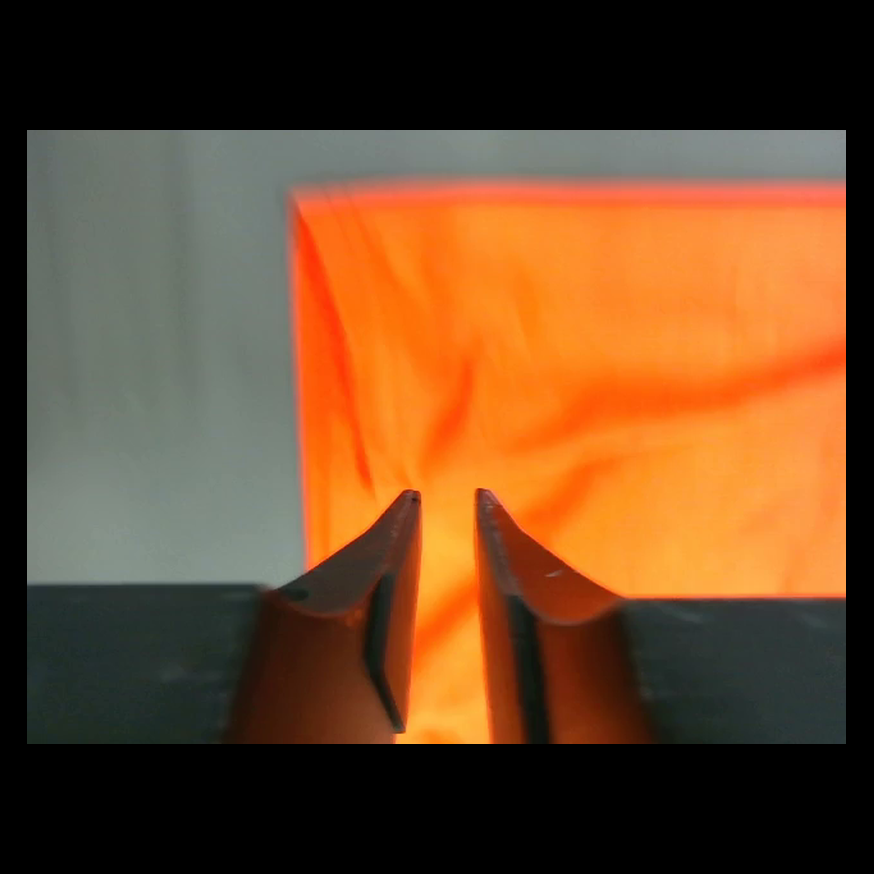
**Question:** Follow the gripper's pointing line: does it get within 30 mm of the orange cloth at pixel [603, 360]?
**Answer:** no

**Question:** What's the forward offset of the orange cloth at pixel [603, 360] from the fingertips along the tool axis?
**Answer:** roughly 86 mm

